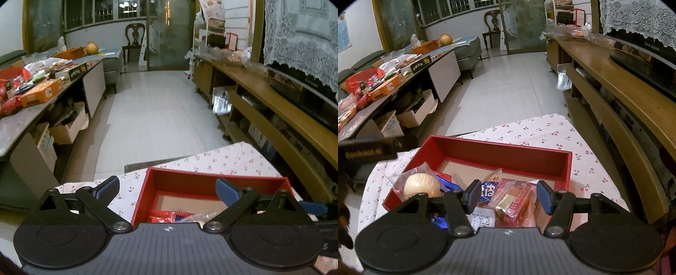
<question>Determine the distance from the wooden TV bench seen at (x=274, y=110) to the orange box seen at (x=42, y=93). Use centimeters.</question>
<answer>77.3</answer>
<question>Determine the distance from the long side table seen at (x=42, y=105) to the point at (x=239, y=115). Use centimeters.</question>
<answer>90.3</answer>
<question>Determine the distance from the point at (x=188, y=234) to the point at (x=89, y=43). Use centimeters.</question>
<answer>188.2</answer>
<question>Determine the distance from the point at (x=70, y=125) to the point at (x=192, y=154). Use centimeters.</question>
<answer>64.6</answer>
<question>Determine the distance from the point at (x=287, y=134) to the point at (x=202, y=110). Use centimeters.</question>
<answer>83.9</answer>
